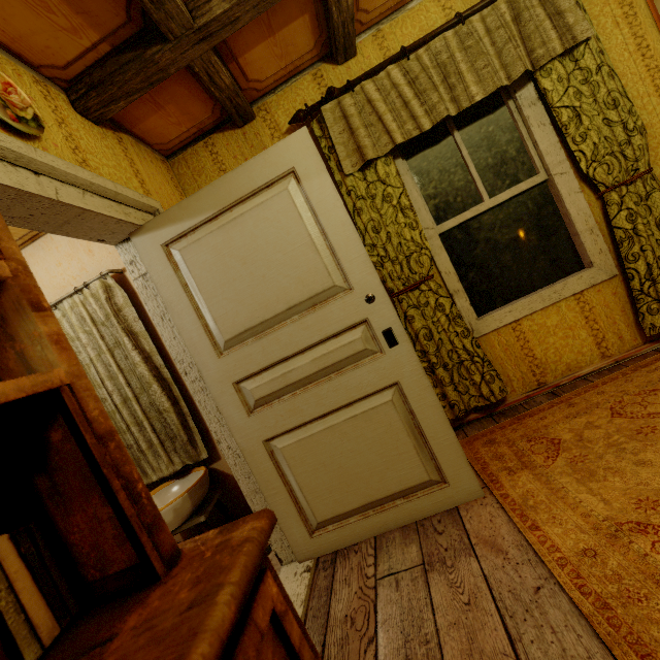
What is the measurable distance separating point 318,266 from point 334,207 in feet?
0.99

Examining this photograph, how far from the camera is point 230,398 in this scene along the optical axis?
1.84m

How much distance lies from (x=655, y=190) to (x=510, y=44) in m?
1.31

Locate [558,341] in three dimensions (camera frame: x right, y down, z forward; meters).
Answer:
(1.66, 0.09, 2.40)

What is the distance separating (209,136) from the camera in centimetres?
255

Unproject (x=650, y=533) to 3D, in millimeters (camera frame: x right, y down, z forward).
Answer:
(1152, 733, 1188)

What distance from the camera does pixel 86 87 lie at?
1.74 m

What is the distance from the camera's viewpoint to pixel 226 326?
1.80 metres

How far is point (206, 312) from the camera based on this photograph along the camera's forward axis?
1812 millimetres

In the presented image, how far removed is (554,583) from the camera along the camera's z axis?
3.93 ft

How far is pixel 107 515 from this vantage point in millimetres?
577

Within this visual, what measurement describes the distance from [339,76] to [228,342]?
2.09 metres

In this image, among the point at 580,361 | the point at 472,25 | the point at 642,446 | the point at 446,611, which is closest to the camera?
the point at 446,611

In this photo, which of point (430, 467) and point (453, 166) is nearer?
point (430, 467)

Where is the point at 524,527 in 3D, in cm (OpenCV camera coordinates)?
(85, 87, 145)

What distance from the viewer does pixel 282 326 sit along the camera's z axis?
1765 millimetres

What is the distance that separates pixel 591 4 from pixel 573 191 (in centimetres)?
118

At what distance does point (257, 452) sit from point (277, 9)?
8.27 feet

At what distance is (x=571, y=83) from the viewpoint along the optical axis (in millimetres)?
2105

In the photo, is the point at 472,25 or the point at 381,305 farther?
the point at 472,25

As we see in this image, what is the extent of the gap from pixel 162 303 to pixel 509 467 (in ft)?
7.09

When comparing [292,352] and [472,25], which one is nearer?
[292,352]

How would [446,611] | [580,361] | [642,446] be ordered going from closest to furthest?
[446,611] < [642,446] < [580,361]
